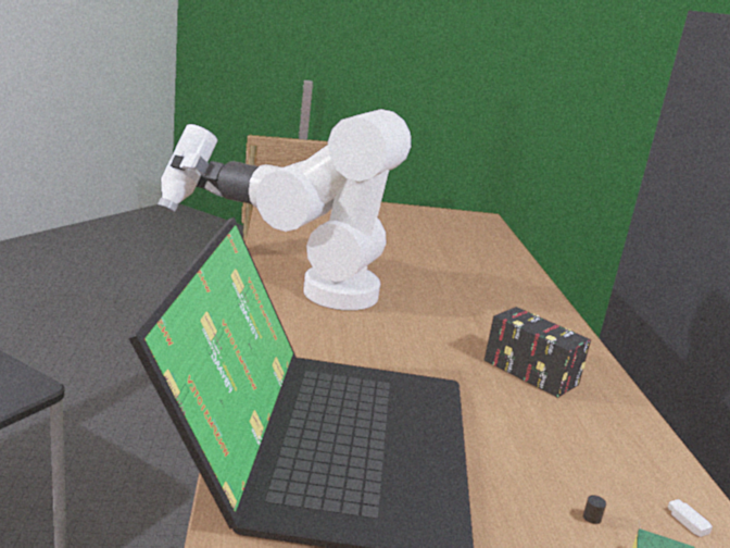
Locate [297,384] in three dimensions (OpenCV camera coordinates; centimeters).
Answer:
(-8.6, 14.0, 93.1)

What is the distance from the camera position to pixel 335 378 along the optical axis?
37.52 inches

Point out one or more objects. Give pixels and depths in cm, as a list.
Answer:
- laptop (301, 421): 85.4 cm
- bottle (187, 177): 126.2 cm
- plug (690, 518): 77.7 cm
- box (537, 350): 101.2 cm

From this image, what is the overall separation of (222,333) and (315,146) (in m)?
2.03

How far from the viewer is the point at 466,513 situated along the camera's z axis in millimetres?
739

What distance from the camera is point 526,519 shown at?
761mm

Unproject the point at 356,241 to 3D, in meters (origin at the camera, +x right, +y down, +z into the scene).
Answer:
(-0.013, -0.050, 1.135)

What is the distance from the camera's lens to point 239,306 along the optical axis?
0.86 m

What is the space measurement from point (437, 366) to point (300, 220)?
0.31 meters

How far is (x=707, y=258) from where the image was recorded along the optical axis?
4.996 feet

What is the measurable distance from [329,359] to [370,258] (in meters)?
0.23

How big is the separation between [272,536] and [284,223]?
565 millimetres

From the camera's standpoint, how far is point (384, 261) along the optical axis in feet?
4.64

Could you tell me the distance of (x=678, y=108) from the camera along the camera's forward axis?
1.69 meters

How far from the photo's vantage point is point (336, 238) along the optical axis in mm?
1148

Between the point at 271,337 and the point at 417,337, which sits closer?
the point at 271,337

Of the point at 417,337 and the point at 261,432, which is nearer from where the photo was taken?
the point at 261,432

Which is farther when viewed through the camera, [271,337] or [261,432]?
[271,337]
